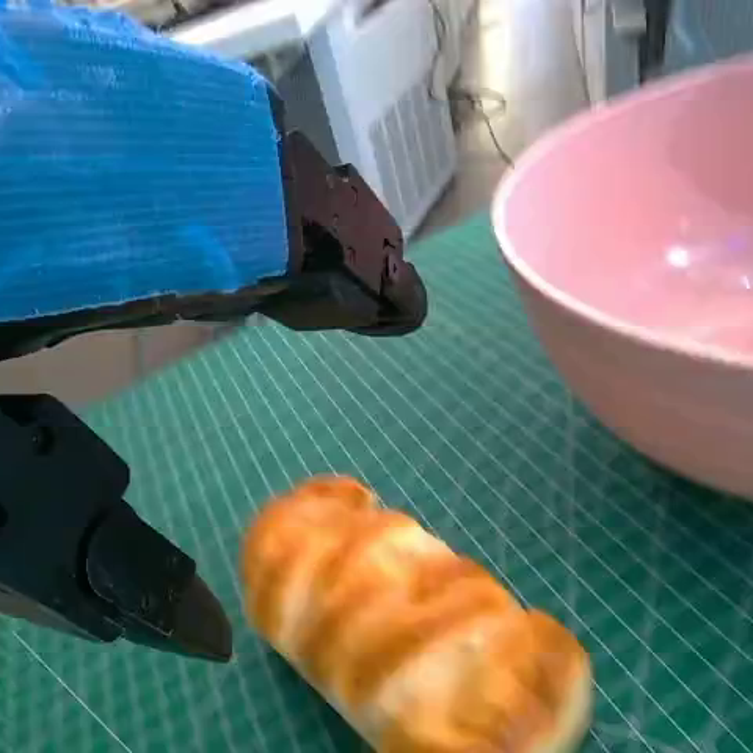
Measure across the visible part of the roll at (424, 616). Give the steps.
Physical span: about 5.8 cm
Endpoints: (348, 724), (468, 557)
Span in pixels = sqrt((468 - 348)^2 + (724 - 557)^2) = 206 px
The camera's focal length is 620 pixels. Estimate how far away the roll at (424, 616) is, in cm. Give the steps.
Distance = focal length * physical span / span in pixels = 620 * 5.8 / 206 = 17.5 cm
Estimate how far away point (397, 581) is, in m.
0.177
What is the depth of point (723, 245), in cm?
25.0
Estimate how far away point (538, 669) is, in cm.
15.3
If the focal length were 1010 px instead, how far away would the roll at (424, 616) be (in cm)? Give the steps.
Distance = focal length * physical span / span in pixels = 1010 * 5.8 / 206 = 28.4 cm
